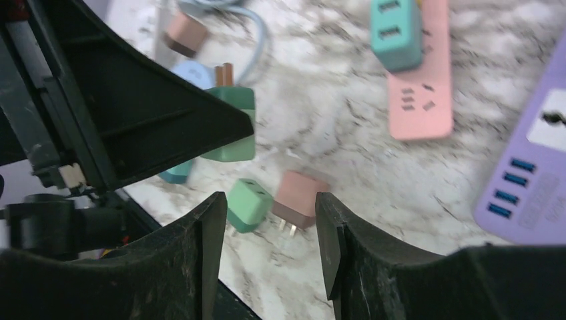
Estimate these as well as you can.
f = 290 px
Q: Left or right: in which direction does the purple socket need to move to be horizontally centred, with the camera kept still?
A: Left.
Q: To get to the purple socket, must the pink power strip move right or left in the picture?
A: Right.
Q: To reach the teal USB plug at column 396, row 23, which way would the purple socket need to slide across the image, right or left?
A: Left.
Q: Starting from the purple socket, which way in the image do you go to reach the teal USB plug: up or down?
A: Up.
Q: Picture-wise, is the pink power strip up or down from the teal USB plug?
A: Down.
